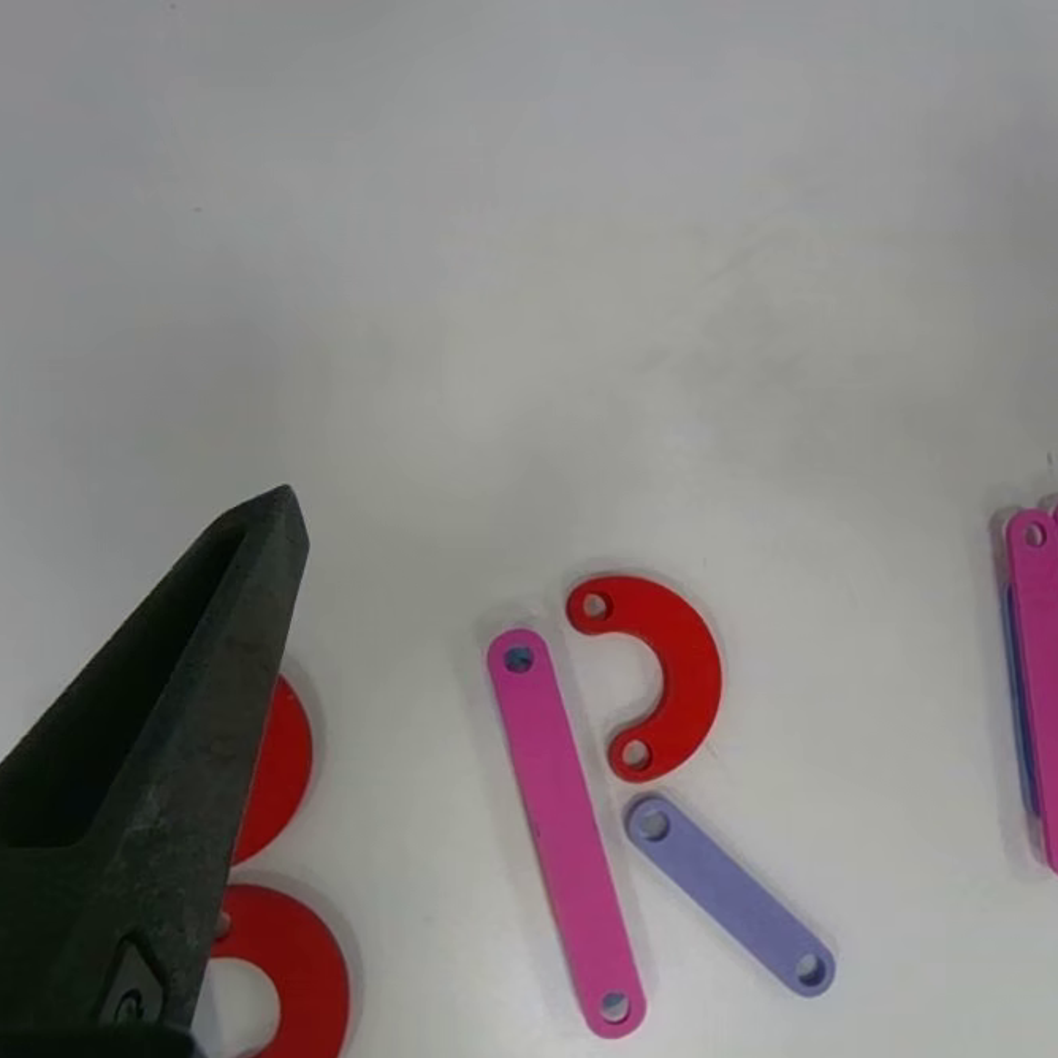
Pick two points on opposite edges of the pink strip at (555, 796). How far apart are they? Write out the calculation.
Physical span ≈ 13.1 cm
Edge pixels: (511, 631), (620, 1036)
Span in the image = √((620 - 511)² + (1036 - 631)²) = 419 px
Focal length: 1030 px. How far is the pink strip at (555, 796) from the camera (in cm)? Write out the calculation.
Depth = focal length · physical span / span in the image = 1030 · 13.1 / 419 = 32.2 cm
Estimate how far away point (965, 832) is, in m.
0.357
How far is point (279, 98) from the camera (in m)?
0.350
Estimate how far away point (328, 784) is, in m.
0.320
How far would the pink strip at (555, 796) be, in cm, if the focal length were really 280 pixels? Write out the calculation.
Depth = focal length · physical span / span in the image = 280 · 13.1 / 419 = 8.8 cm
